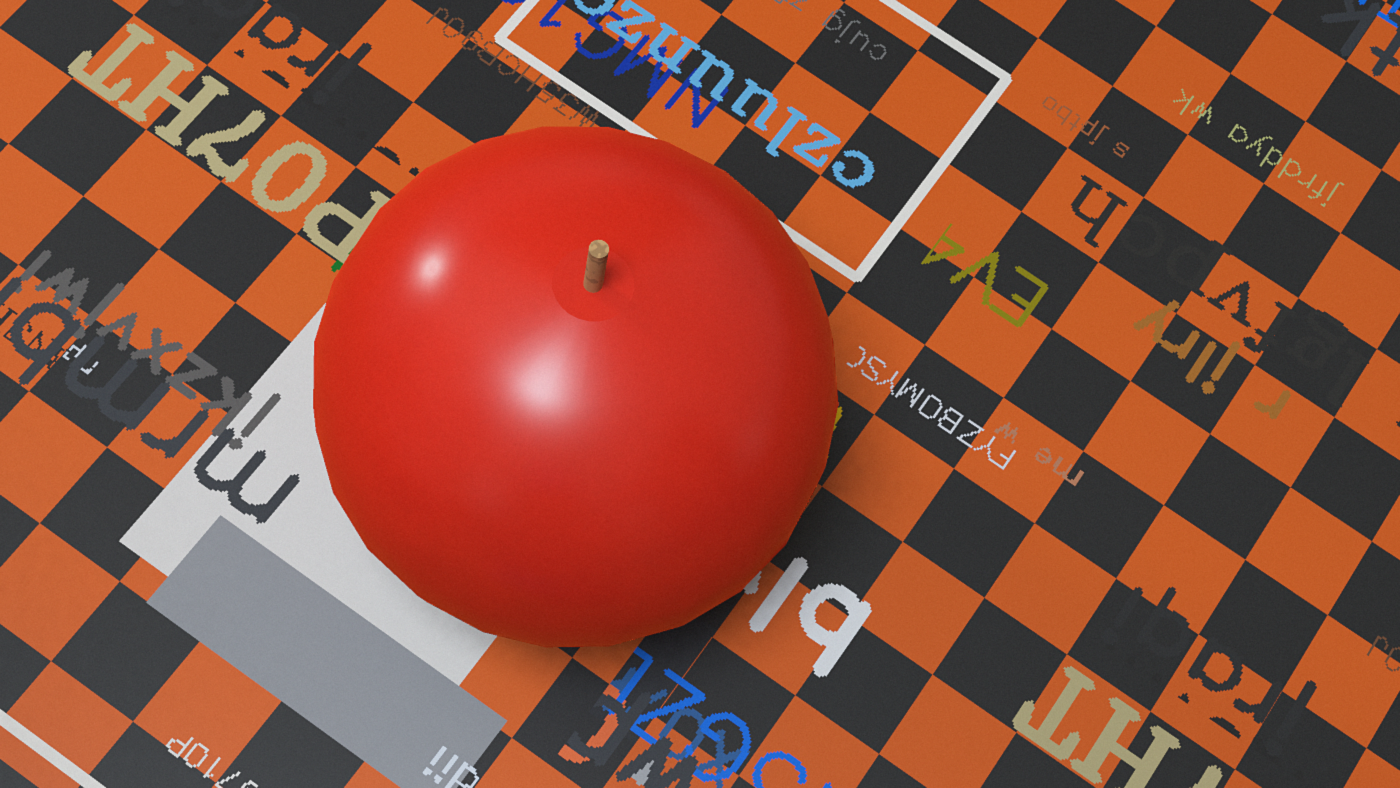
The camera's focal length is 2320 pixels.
Checking: how far is the surface at [707, 261] from my camera right now? (in centimetres) Just the number.
Answer:
30.1
Checking: how far is the surface at [356, 478] from my camera right now? (in centimetres) Just the number.
Answer:
30.7
Distance from camera: which is greater, the surface at [851, 402] or the surface at [578, 317]?
Answer:
surface at [851, 402]
How far is the surface at [356, 478] to the surface at [851, 402]? (in centimetres) Just the number.
Answer:
9.3
i need the depth for the surface at [367, 298]
(in centimetres) Just the number.
Answer:
30.4
